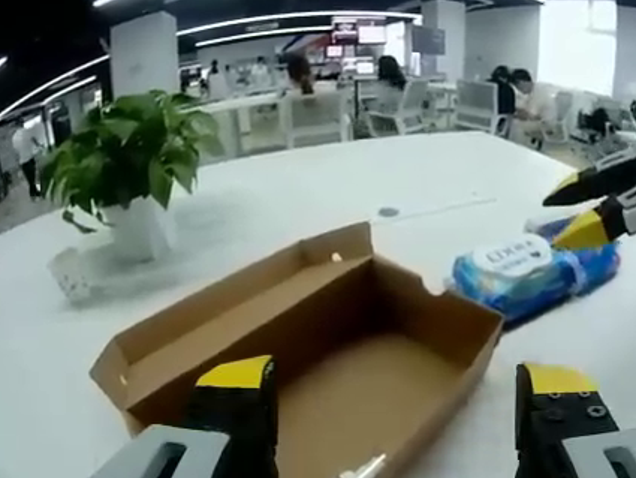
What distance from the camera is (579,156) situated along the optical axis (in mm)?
2998

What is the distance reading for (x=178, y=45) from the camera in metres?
5.203

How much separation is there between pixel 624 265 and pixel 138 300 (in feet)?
2.657

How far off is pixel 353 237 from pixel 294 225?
256 mm

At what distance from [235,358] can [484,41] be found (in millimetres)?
7251

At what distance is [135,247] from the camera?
529 millimetres

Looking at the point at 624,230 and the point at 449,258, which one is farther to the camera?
the point at 449,258

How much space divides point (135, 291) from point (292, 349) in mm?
337

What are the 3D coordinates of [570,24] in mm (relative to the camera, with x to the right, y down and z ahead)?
(4033, -3754, 3152)

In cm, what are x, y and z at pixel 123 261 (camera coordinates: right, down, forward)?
(-40.3, 4.6, 55.8)

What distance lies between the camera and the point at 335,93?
7.477 feet

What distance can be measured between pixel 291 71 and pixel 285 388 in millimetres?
2410

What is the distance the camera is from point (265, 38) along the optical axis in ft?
18.352

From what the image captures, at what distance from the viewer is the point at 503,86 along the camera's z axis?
2535mm

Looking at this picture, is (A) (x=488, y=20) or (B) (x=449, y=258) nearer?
(B) (x=449, y=258)

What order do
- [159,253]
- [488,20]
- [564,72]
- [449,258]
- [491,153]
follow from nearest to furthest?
[449,258] < [159,253] < [491,153] < [564,72] < [488,20]

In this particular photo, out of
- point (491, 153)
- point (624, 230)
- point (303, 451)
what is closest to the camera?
point (624, 230)

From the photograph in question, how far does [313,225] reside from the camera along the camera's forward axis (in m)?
0.590

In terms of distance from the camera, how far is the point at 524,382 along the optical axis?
0.078 meters

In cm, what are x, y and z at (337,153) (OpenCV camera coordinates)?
(5.6, -26.9, 98.2)

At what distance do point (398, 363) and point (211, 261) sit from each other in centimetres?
35.4

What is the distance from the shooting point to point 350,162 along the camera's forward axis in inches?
35.11

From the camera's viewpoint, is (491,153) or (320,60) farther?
(320,60)
